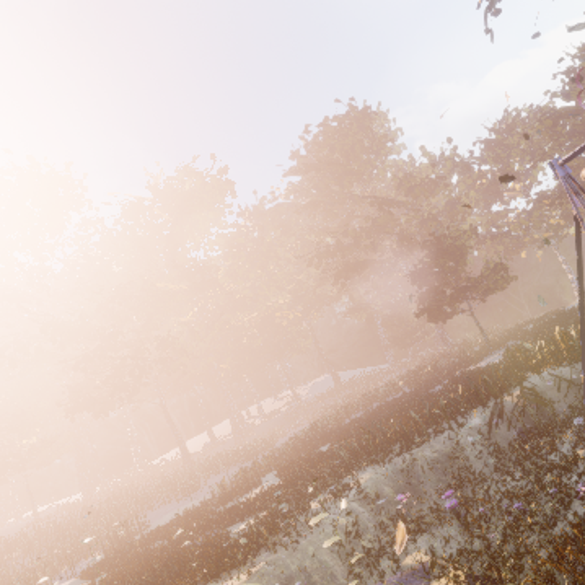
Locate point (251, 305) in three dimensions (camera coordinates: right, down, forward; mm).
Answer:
(-5184, 1391, 65633)

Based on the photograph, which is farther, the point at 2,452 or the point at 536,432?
the point at 2,452

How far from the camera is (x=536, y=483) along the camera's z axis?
11.9m

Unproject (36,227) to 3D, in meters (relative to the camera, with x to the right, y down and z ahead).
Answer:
(-30.43, -7.93, 61.18)

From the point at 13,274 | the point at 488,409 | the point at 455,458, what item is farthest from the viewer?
the point at 13,274

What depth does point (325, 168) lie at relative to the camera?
5190cm

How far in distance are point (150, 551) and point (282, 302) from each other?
44974 millimetres

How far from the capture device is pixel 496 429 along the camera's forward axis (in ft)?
55.7

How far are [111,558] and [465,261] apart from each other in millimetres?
26972

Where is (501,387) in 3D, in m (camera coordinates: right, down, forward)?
(7.68, 3.41, 19.66)

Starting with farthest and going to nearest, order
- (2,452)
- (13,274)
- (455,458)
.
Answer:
(13,274) > (2,452) > (455,458)

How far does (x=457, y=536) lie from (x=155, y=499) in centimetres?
3819

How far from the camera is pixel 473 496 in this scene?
13.5 metres

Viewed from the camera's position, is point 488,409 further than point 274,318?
No

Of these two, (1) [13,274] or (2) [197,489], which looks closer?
(2) [197,489]

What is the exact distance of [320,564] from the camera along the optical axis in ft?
39.9

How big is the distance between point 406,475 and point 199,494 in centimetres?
2848

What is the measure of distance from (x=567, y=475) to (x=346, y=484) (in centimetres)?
646

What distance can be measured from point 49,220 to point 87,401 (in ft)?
75.1

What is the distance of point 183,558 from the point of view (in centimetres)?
1734

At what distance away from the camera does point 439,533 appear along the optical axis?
11.8 metres

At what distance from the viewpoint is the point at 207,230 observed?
6809 centimetres

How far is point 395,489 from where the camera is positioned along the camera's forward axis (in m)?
16.3
